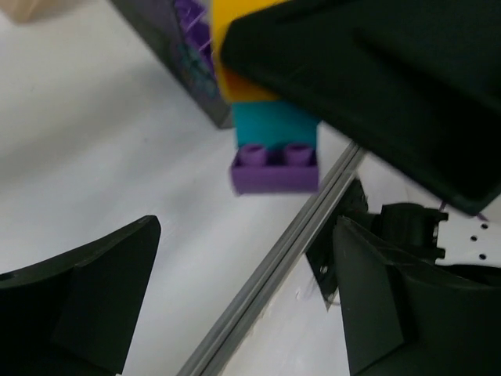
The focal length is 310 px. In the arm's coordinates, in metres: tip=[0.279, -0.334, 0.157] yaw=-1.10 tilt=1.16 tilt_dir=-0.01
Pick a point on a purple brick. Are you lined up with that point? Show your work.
Purple brick: at (287, 170)
Spot straight below the gripper: (115, 218)
Error right in the picture ≈ -0.020 m, after correcting for the viewing angle (in raw pixels, the point is right of the landing spot)
Error up in the picture ≈ 0.021 m
Picture right, in the arm's axes = (cos(yaw), sin(yaw)) = (cos(-1.10), sin(-1.10)) = (0.454, -0.891)
Picture up, in the arm's axes = (-sin(yaw), cos(yaw)) = (0.891, 0.454)
Move = error right · picture right + error up · picture up = -0.020 · (0.454, -0.891) + 0.021 · (0.891, 0.454) = (0.010, 0.027) m
New position = tip + move = (0.279, -0.334) + (0.010, 0.027) = (0.289, -0.307) m
Distance to move = √(0.010² + 0.027²) = 0.029 m
Lined up (within 0.02 m)? 0.029 ≥ 0.02, so no
